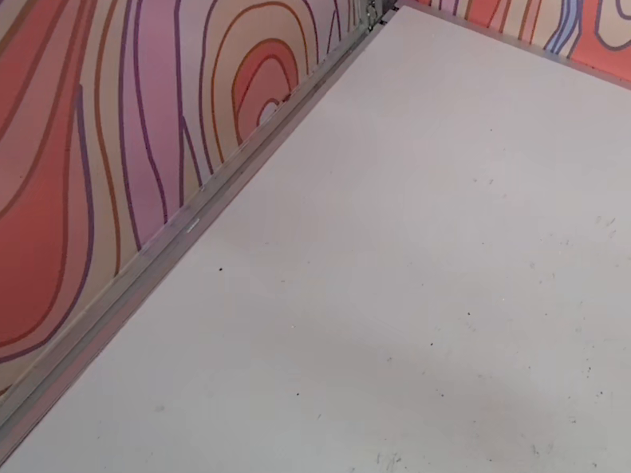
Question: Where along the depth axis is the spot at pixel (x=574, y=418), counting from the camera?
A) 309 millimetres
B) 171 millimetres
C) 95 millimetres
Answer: A)

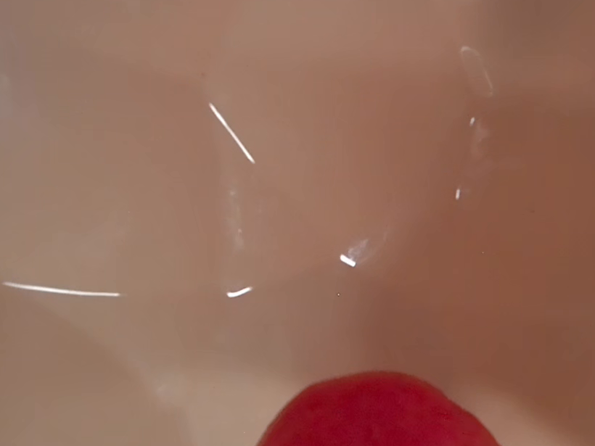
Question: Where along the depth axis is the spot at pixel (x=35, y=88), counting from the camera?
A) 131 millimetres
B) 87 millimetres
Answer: A)

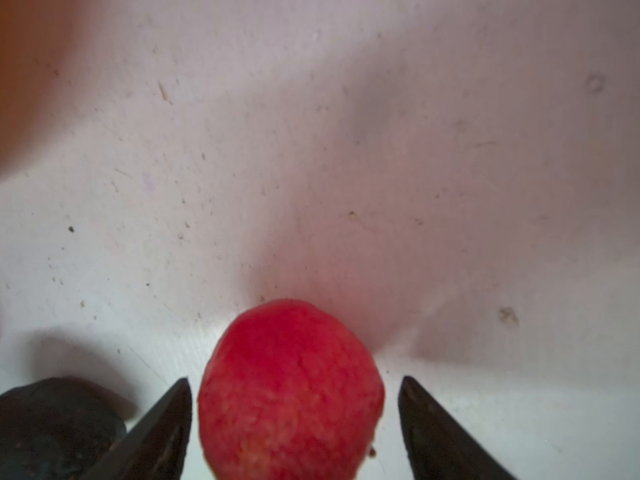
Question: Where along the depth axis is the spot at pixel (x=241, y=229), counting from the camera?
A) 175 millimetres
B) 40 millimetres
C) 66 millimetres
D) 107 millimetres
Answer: D)

